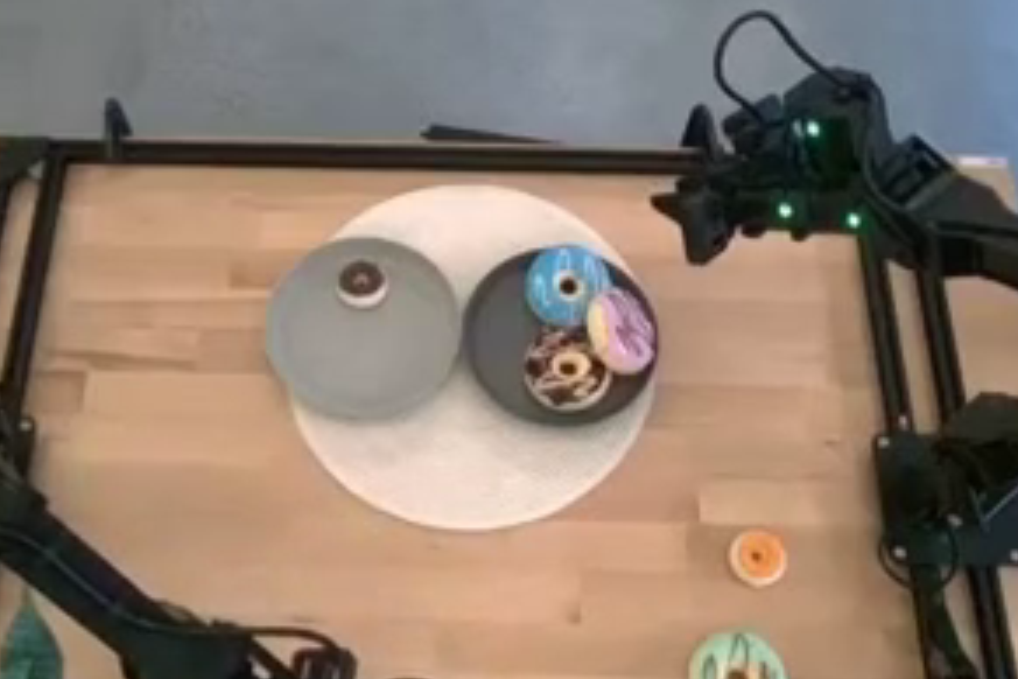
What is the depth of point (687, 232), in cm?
91.5
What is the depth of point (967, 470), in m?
0.925
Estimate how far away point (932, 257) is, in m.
0.819
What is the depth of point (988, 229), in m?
0.787
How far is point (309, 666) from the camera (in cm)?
92.1
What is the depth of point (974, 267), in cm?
80.6
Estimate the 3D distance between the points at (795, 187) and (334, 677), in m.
0.547
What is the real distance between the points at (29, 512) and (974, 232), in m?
0.661
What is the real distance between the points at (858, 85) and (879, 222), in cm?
10.5
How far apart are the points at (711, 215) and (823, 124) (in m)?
0.113
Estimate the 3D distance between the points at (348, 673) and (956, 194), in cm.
59.8
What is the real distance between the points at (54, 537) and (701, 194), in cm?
55.7
